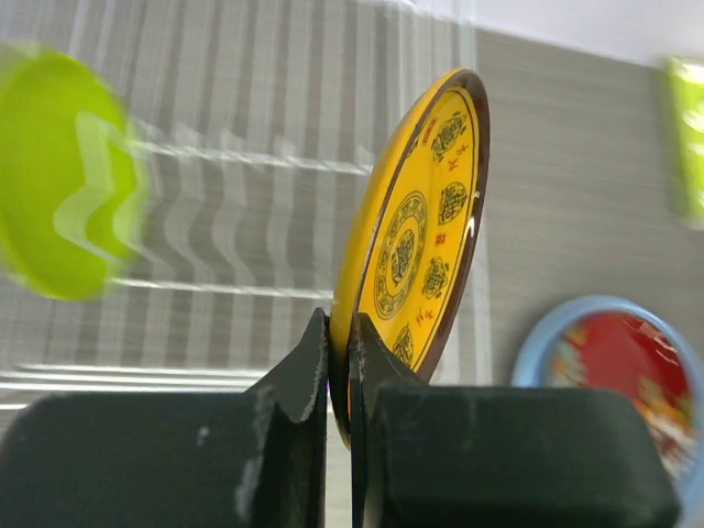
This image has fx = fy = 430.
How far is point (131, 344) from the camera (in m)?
0.324
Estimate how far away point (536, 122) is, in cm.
45.0
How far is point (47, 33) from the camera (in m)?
0.357
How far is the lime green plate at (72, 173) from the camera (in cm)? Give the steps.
Real span: about 14.9 cm
Opposite edges: (73, 59), (73, 299)
Apparent span = 299 - 59 = 240 px
Distance = focal length * real span / apparent span = 430 * 14.9 / 240 = 26.7 cm
